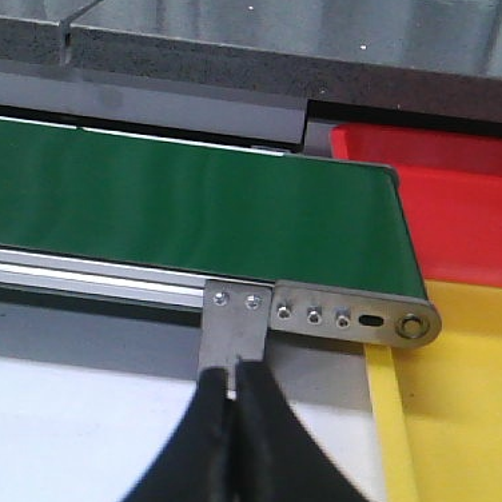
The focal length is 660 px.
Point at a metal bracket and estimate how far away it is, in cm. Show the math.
Location: (236, 309)
Endpoints: (202, 332), (264, 338)
Span in the image = sqrt((264 - 202)^2 + (338 - 332)^2) = 62 px
Real span: about 3.2 cm
Depth = focal length * real span / span in the image = 660 * 3.2 / 62 = 34.1 cm
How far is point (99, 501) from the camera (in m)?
0.287
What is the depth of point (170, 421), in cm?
32.9
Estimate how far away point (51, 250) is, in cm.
32.4
